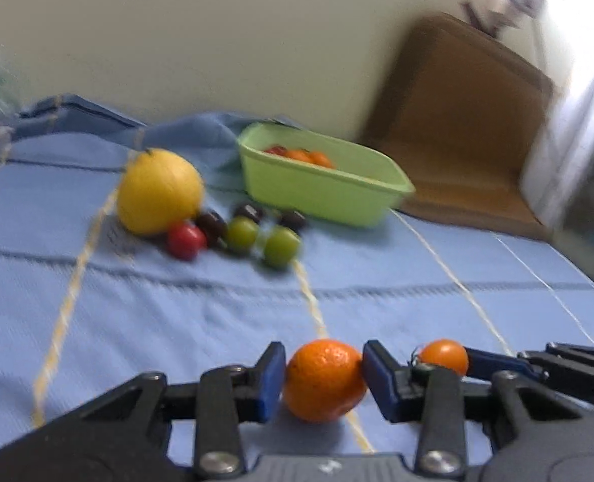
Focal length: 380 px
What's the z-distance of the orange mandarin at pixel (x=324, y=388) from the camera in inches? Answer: 6
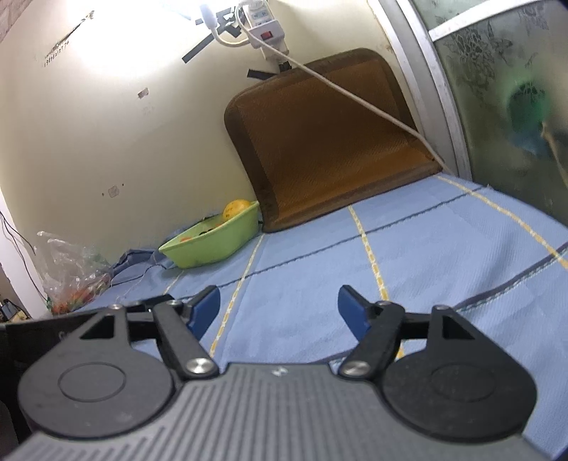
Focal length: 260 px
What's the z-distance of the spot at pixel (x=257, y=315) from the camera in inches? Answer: 11
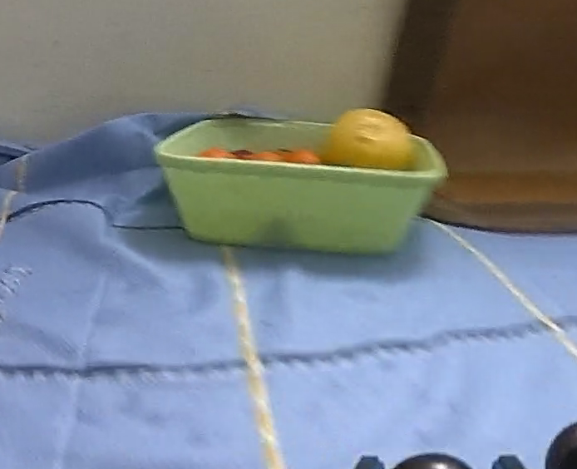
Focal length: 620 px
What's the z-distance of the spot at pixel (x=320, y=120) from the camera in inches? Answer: 20
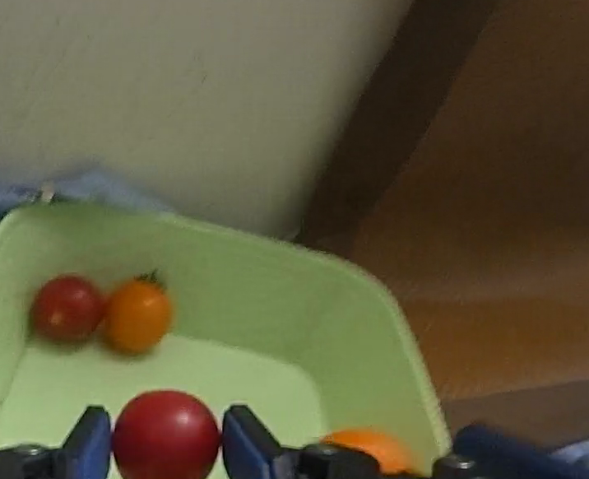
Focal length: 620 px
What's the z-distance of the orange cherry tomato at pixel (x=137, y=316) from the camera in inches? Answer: 9
